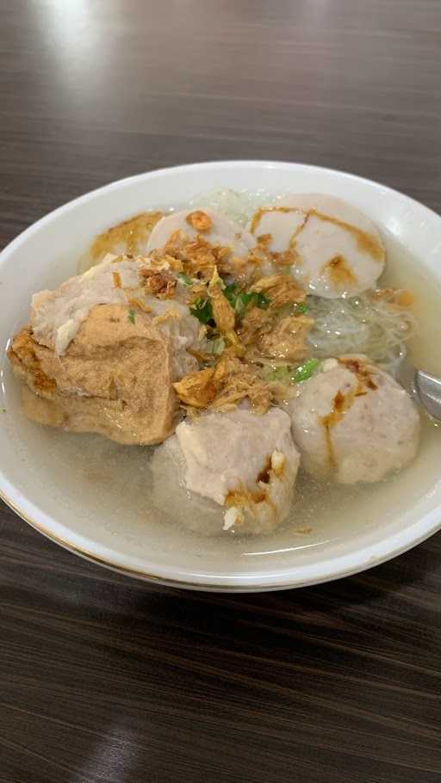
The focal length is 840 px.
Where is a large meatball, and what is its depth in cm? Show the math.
Position in the image: (228, 470)
Opposite edges: (154, 478), (297, 463)
Size in the image = sqrt((297 - 154)**2 + (478 - 463)**2) = 144 px
Physical size ~ 4.8 cm
Depth = focal length * physical size / size in the image = 840 * 4.8 / 144 = 28.0 cm
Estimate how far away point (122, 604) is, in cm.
27.5
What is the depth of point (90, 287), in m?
0.303
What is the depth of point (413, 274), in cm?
35.1
